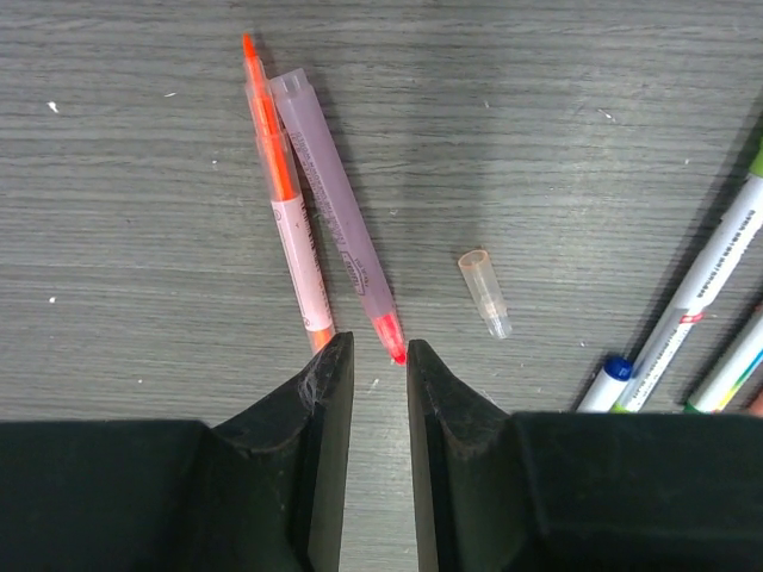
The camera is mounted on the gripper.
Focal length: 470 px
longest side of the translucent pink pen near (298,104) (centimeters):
10.0
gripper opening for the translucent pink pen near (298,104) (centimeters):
1.1
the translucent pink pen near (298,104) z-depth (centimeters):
12.9
